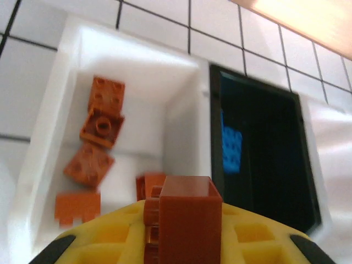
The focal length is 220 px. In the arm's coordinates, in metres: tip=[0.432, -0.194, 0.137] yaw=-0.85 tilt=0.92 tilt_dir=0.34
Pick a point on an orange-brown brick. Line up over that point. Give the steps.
Orange-brown brick: at (187, 211)
Going straight down, the gripper lands at: (117, 214)
Gap right in the picture ~ -0.012 m (measured parallel to the ground, though from here the point appears right of the landing spot)
Gap up in the picture ~ 0.000 m
Picture right, in the arm's axes = (cos(yaw), sin(yaw)) = (cos(-0.85), sin(-0.85)) = (0.660, -0.751)
Picture up, in the arm's axes = (-sin(yaw), cos(yaw)) = (0.751, 0.660)
Move = gap right * picture right + gap up * picture up = -0.012 * (0.660, -0.751) + 0.000 * (0.751, 0.660) = (-0.008, 0.009) m
Target = tip + move = (0.432, -0.194) + (-0.008, 0.009) = (0.424, -0.185) m
Distance to move = sqrt((-0.008)**2 + 0.009**2) = 0.012 m
Lined up before moving (within 0.02 m)? 0.012 < 0.02, so yes
